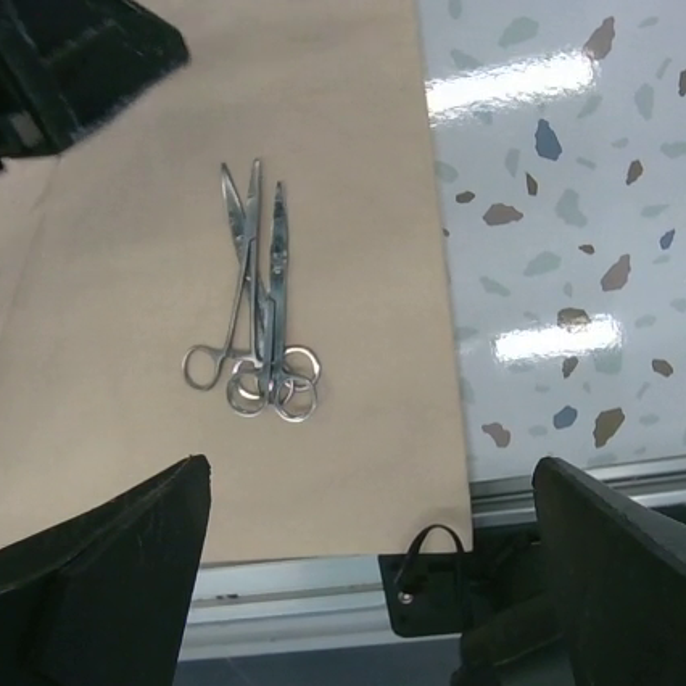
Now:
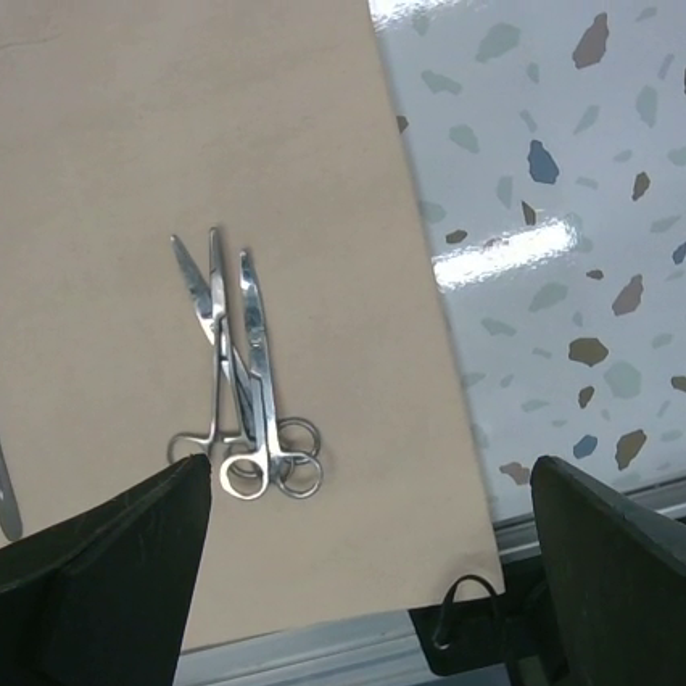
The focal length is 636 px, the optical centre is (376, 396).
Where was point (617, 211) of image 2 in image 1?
[611, 193]
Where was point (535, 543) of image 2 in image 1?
[509, 512]
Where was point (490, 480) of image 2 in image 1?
[472, 438]
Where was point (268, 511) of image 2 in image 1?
[263, 431]
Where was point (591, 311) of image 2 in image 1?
[581, 283]
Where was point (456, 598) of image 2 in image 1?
[424, 547]
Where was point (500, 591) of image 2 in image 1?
[467, 549]
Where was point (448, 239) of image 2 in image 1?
[458, 198]
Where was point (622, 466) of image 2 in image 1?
[599, 443]
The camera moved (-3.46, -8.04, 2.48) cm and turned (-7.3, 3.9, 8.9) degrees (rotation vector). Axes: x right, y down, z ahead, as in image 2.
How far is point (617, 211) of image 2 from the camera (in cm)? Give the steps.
In image 1: (611, 193)
Lens distortion: small
With the camera's turn undone = (611, 193) rotated by (7.3, -3.9, -8.9) degrees = (533, 73)
Parallax in y = 73 - 211 = -138 px
Pixels from centre = 73 - 396 = -323 px
Depth = (focal length * move down - pixels from centre * move ahead) / parallax = (636 * (-8.04) - (-323) * 2.48) / (-138) = (-5113.44 - (-801.04)) / (-138) = -4312.4 / (-138) = 31.2 cm
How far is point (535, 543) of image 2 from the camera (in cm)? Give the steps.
In image 1: (509, 512)
Lens distortion: small
With the camera's turn undone = (509, 512) rotated by (7.3, -3.9, -8.9) degrees = (473, 411)
Parallax in y = 411 - 543 = -132 px
Pixels from centre = 411 - 396 = 15 px
Depth = (focal length * move down - pixels from centre * move ahead) / parallax = (636 * (-8.04) - 15 * 2.48) / (-132) = (-5113.44 - 37.2) / (-132) = -5150.64 / (-132) = 39.0 cm
